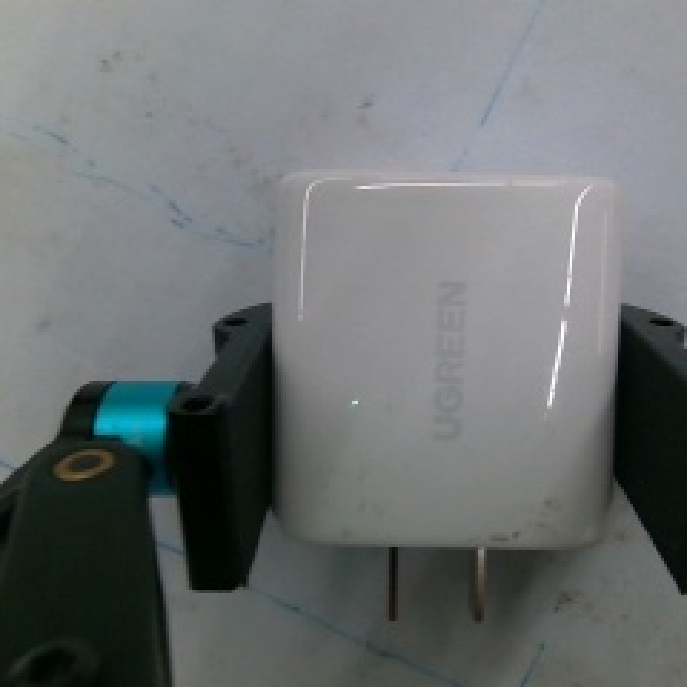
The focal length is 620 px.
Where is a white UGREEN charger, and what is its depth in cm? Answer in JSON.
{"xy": [447, 284], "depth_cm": 7.1}
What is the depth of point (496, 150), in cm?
10.6
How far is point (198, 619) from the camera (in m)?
0.11
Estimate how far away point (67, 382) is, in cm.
10.8
